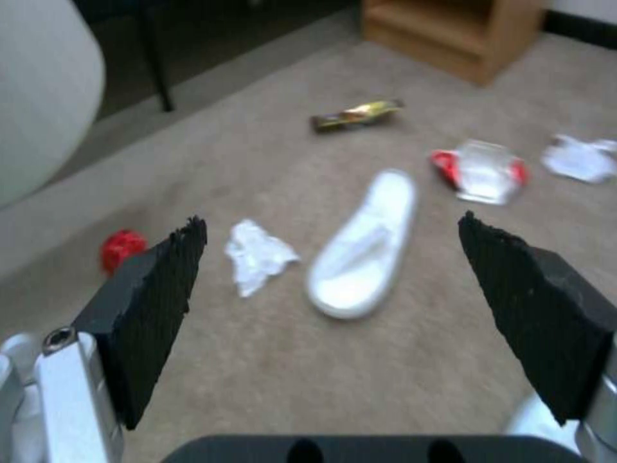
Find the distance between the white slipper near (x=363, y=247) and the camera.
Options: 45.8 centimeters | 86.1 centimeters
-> 45.8 centimeters
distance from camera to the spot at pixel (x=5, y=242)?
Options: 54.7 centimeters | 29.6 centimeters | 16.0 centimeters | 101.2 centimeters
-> 54.7 centimeters
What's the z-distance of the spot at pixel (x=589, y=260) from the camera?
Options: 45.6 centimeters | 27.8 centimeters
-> 45.6 centimeters
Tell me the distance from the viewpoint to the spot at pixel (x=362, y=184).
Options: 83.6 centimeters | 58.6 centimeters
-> 58.6 centimeters
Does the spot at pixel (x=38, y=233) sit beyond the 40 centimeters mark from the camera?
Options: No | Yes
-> Yes
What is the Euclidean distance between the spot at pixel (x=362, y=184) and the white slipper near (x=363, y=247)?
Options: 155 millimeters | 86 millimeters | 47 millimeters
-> 155 millimeters
